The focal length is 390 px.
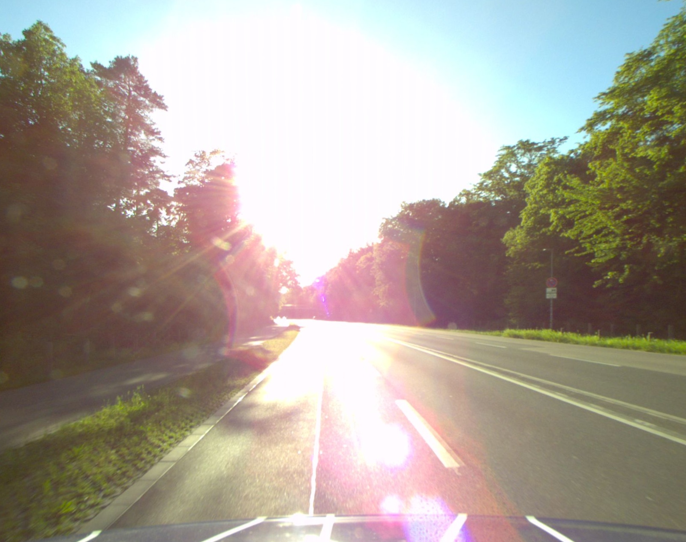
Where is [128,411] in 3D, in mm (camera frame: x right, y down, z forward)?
(-3821, 2498, 6567)

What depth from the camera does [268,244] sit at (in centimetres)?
3569

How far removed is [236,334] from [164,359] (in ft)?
58.0

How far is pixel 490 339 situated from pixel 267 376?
15.9m

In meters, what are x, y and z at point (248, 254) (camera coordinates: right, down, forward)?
(-8.58, -1.33, 35.21)

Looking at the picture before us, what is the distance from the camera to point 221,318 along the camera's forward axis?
35.4m

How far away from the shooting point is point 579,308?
81.6 ft

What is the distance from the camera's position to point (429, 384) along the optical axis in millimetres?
9011

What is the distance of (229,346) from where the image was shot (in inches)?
835

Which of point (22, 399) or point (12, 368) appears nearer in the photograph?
point (22, 399)

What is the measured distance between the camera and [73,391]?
8.35 m

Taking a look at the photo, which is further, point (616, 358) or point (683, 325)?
point (683, 325)

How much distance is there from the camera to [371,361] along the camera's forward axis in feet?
45.9

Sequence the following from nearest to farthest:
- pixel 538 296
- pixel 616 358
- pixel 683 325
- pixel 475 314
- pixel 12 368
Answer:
pixel 12 368 → pixel 616 358 → pixel 683 325 → pixel 538 296 → pixel 475 314

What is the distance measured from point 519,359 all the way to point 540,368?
232 cm

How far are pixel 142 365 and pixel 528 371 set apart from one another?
12.2 metres

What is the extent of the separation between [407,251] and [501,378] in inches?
2217

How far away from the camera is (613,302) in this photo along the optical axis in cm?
2238

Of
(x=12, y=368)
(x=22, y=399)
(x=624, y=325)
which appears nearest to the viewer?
(x=22, y=399)

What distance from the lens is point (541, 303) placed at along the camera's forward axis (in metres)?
28.7

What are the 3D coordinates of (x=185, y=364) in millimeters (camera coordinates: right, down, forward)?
(-5577, 3301, 13328)

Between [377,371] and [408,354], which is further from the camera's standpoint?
[408,354]

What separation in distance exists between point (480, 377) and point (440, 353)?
5.95 metres
